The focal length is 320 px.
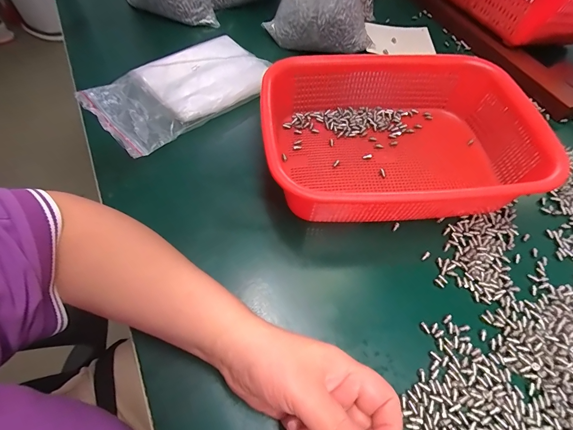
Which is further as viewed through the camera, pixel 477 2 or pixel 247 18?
pixel 247 18

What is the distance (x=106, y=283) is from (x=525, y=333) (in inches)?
13.80

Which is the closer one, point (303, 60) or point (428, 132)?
point (303, 60)

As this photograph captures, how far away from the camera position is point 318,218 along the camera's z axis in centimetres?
33.5

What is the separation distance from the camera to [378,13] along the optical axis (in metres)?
0.56

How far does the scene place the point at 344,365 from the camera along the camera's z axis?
21.1 cm

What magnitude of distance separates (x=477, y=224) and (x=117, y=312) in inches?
13.83

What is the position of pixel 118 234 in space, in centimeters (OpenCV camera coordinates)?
(-14.0, 1.6, 26.7)

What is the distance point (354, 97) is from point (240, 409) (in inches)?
14.38

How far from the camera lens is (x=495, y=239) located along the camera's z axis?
0.33m

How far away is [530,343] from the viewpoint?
0.28 meters

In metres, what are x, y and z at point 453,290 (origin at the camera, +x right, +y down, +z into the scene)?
(0.158, 0.072, 0.304)

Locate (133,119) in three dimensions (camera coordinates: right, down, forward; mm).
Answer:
(-191, -119, 402)

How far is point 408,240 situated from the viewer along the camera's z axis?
33.1cm

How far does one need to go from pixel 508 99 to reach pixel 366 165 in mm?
174

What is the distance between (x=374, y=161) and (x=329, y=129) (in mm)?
71

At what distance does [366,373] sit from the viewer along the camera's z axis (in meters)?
0.21

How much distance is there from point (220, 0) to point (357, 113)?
1.036ft

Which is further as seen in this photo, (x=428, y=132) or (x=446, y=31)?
(x=446, y=31)

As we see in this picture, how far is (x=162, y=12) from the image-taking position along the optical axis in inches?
22.91

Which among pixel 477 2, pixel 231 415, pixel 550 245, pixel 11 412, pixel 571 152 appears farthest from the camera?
pixel 477 2

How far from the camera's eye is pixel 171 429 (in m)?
0.24

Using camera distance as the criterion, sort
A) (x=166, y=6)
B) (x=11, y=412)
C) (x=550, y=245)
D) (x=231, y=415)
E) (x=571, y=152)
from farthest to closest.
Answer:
(x=166, y=6), (x=571, y=152), (x=550, y=245), (x=231, y=415), (x=11, y=412)
